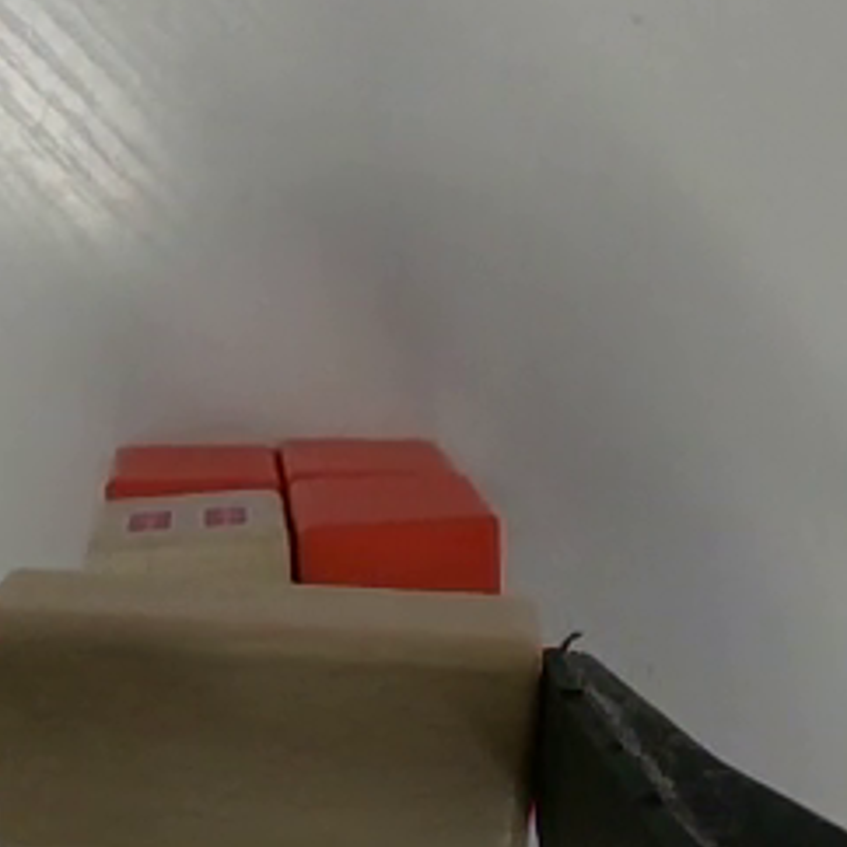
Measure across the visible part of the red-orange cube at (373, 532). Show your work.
True size ~ 3.0 cm
Endpoints: (295, 532), (498, 532)
Apparent size = 498 - 295 = 203 px
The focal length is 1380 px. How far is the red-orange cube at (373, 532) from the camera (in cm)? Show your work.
Distance = focal length * true size / apparent size = 1380 * 3.0 / 203 = 20.4 cm
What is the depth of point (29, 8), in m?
0.23
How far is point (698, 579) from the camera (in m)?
0.27
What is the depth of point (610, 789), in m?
0.11
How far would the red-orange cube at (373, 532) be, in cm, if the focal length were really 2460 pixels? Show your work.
Distance = focal length * true size / apparent size = 2460 * 3.0 / 203 = 36.4 cm
